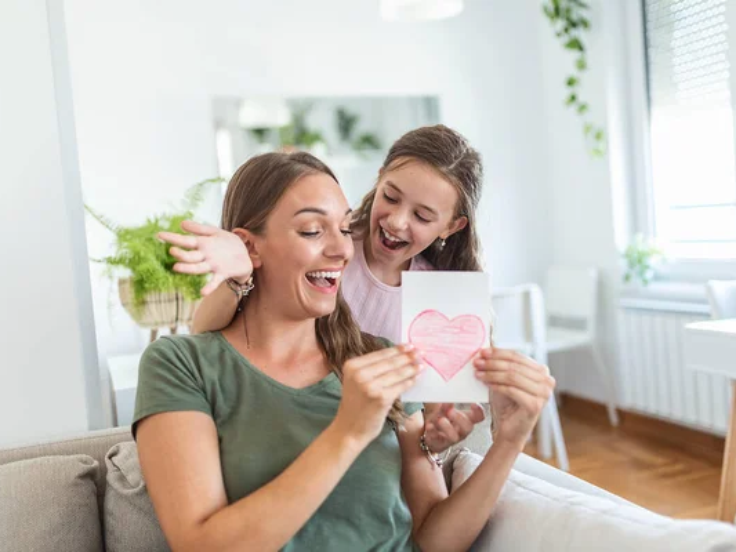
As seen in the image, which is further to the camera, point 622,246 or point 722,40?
point 622,246

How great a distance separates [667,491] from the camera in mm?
3110

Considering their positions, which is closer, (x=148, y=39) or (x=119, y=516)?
(x=119, y=516)

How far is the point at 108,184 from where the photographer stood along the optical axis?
3.66 metres

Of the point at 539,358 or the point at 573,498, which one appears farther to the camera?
the point at 539,358

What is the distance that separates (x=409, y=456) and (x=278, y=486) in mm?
359

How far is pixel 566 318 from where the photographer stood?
172 inches

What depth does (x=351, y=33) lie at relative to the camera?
4091 millimetres

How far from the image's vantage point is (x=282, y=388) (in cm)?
129

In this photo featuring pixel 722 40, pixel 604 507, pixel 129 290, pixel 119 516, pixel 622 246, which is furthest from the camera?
pixel 622 246

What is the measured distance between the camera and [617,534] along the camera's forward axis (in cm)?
113

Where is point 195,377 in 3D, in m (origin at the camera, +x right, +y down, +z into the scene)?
(-0.27, 0.16, 1.25)

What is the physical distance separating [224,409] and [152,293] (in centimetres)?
108

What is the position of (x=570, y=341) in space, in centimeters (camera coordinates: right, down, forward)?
(98, 32, 391)

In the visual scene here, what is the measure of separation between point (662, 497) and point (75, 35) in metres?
3.11

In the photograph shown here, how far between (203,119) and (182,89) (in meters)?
0.17

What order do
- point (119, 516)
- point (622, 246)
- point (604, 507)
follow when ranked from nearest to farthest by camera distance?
point (604, 507) < point (119, 516) < point (622, 246)

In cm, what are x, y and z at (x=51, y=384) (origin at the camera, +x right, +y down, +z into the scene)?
(-65, 22, 167)

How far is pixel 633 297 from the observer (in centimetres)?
395

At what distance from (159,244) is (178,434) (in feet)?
3.60

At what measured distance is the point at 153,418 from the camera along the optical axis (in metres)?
1.16

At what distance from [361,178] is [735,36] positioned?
5.91ft

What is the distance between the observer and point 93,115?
3645 mm
